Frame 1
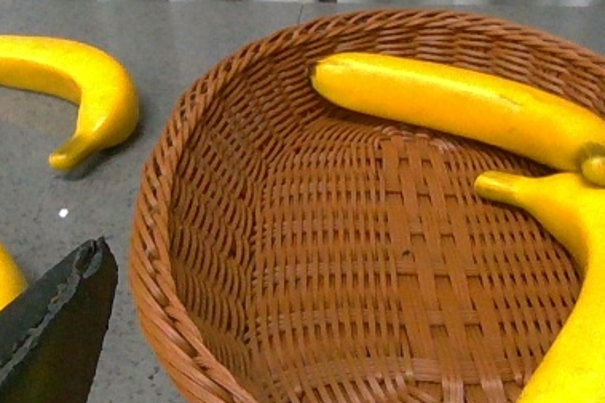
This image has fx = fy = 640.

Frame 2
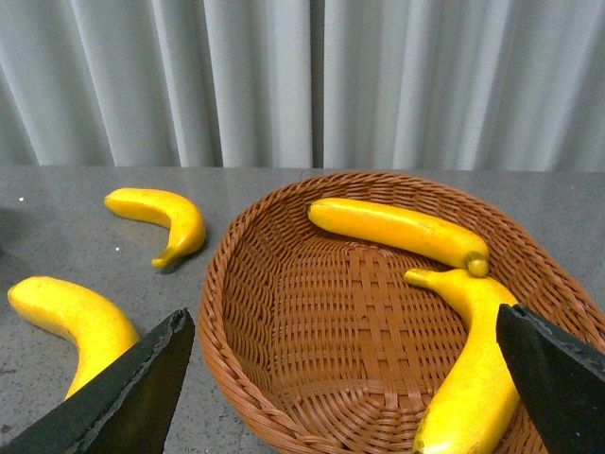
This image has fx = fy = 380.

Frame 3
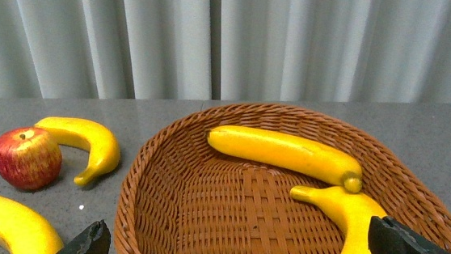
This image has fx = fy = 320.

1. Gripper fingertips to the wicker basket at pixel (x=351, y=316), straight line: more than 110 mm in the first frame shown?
Yes
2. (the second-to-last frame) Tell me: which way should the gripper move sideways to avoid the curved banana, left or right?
left
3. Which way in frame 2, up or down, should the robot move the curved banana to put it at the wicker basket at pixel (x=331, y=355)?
down
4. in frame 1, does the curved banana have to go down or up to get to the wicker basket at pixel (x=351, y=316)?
down
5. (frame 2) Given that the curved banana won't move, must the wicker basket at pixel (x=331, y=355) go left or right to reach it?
right
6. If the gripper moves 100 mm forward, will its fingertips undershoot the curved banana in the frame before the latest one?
Yes
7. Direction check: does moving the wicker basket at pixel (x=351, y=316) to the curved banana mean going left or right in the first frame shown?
right
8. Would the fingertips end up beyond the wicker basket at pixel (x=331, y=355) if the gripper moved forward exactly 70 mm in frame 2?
No
